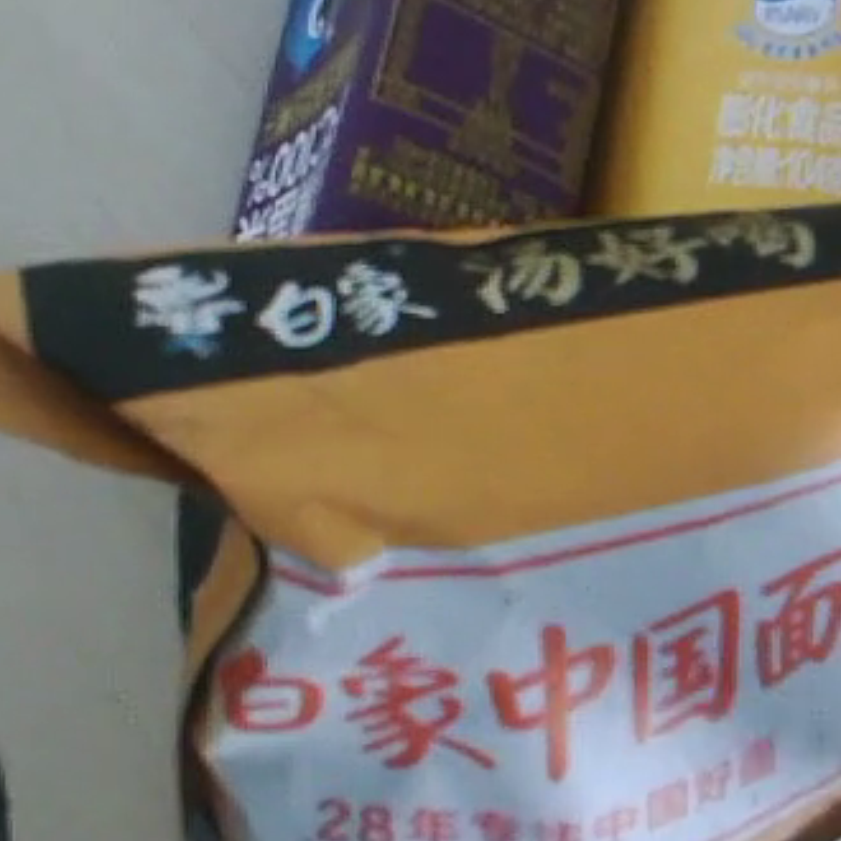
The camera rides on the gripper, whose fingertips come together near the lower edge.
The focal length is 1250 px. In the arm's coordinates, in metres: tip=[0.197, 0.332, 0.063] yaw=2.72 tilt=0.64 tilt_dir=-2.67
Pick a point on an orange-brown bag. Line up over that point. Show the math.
Orange-brown bag: pixel (572, 572)
Spot straight below the gripper: (534, 826)
Error right in the image ≈ -0.009 m, ignoring height (the point only appears right of the landing spot because of the viewpoint)
Error up in the image ≈ 0.022 m
Image right, in the arm's axes = (cos(yaw), sin(yaw)) = (cos(2.72), sin(2.72)) = (-0.912, 0.409)
Image up, in the arm's axes = (-sin(yaw), cos(yaw)) = (-0.409, -0.912)
Move = error right × image right + error up × image up = -0.009 × (-0.912, 0.409) + 0.022 × (-0.409, -0.912) = (-0.001, -0.024) m
Goal = tip + move = (0.197, 0.332) + (-0.001, -0.024) = (0.196, 0.308) m
Length of the move = √((-0.001)² + (-0.024)²) = 0.024 m
Lined up to begin with (within 0.02 m)? 0.024 ≥ 0.02, so no
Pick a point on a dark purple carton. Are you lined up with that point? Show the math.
Dark purple carton: pixel (431, 75)
Spot straight below the gripper: (534, 826)
Error right in the image ≈ -0.007 m
Error up in the image ≈ 0.080 m
Image right, in the arm's axes = (cos(yaw), sin(yaw)) = (cos(2.72), sin(2.72)) = (-0.912, 0.409)
Image up, in the arm's axes = (-sin(yaw), cos(yaw)) = (-0.409, -0.912)
Move = error right × image right + error up × image up = -0.007 × (-0.912, 0.409) + 0.080 × (-0.409, -0.912) = (-0.026, -0.076) m
Goal = tip + move = (0.197, 0.332) + (-0.026, -0.076) = (0.171, 0.256) m
Length of the move = √((-0.026)² + (-0.076)²) = 0.080 m
Lined up (within 0.02 m)? 0.080 ≥ 0.02, so no
